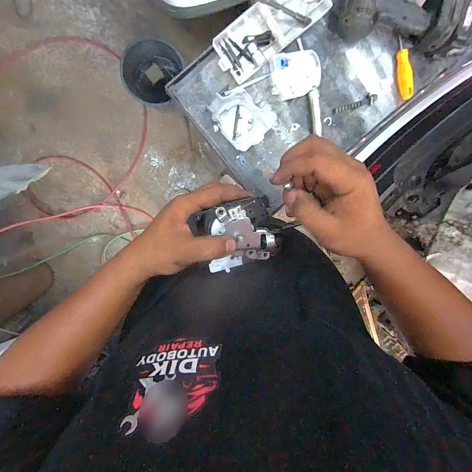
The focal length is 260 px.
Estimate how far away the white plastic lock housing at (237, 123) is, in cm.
50.3
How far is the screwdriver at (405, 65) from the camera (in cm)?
51.5
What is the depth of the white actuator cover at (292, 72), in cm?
49.3
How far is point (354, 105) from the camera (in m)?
0.515
